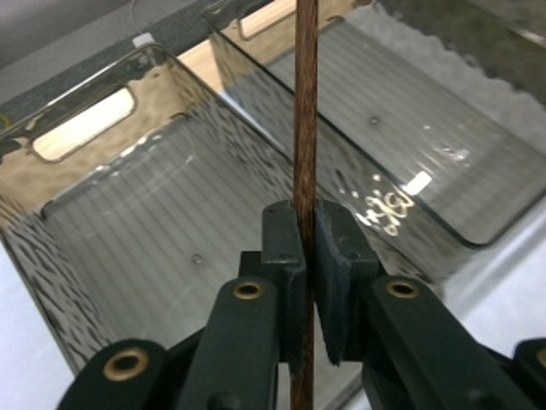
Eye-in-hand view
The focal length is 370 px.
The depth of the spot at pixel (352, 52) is 0.356 m.
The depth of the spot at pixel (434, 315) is 0.061 m.
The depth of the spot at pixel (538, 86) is 0.257 m.
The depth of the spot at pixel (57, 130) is 0.278 m.
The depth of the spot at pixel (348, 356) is 0.077 m.
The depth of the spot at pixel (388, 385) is 0.064 m.
